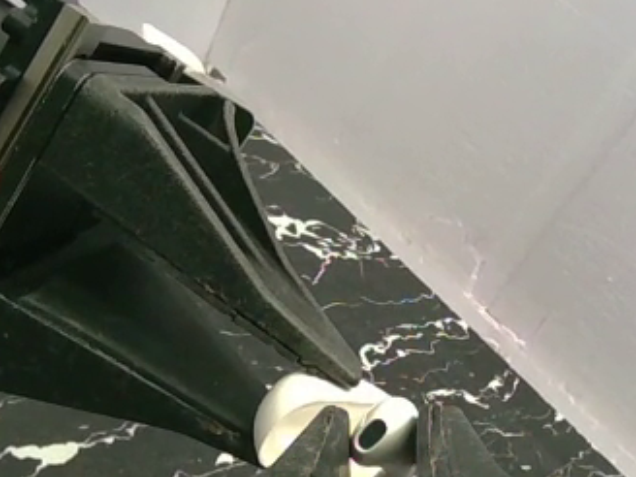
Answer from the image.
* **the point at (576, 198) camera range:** 57.4 cm
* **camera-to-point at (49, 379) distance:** 17.2 cm
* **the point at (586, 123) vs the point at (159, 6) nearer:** the point at (586, 123)
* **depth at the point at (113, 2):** 72.4 cm
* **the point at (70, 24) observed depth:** 16.4 cm
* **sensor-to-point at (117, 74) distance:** 17.2 cm
